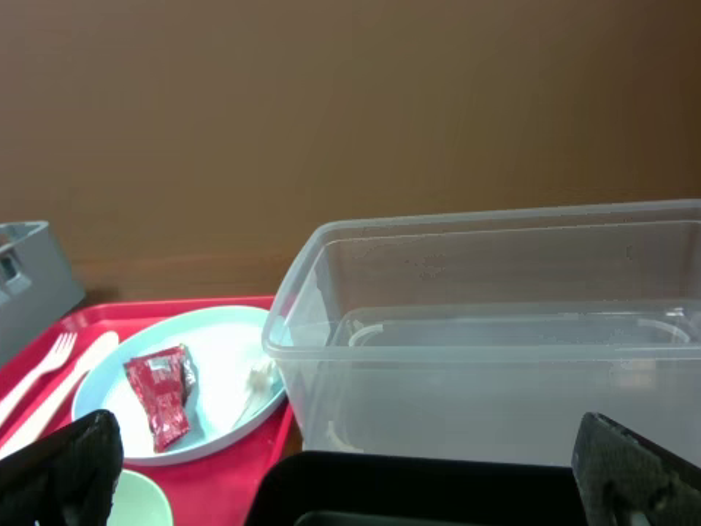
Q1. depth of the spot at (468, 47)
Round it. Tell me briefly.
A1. Looks like 20 inches.

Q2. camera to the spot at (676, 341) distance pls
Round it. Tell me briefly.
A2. I'd say 14 inches.

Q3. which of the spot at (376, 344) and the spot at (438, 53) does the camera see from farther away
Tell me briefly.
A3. the spot at (438, 53)

